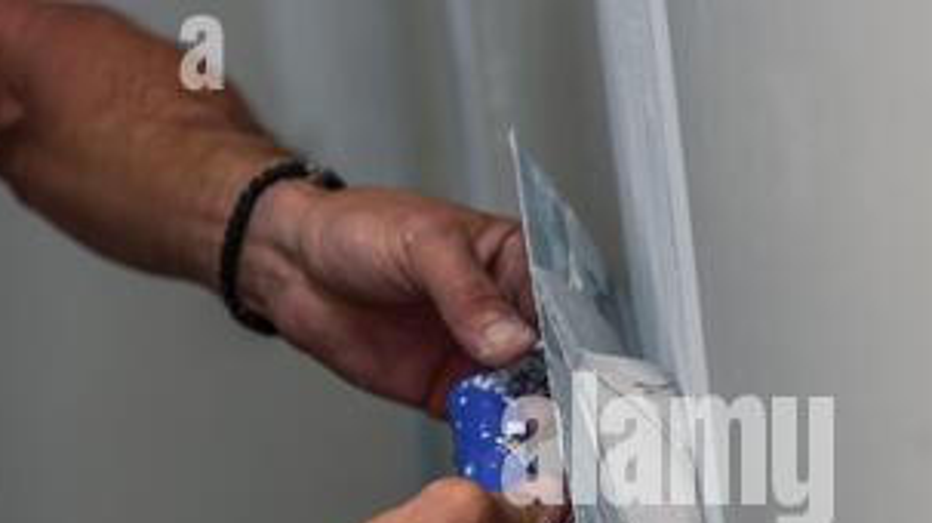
please estimate depth for the black beaded bracelet
Measure in feet. Number only. 4.1
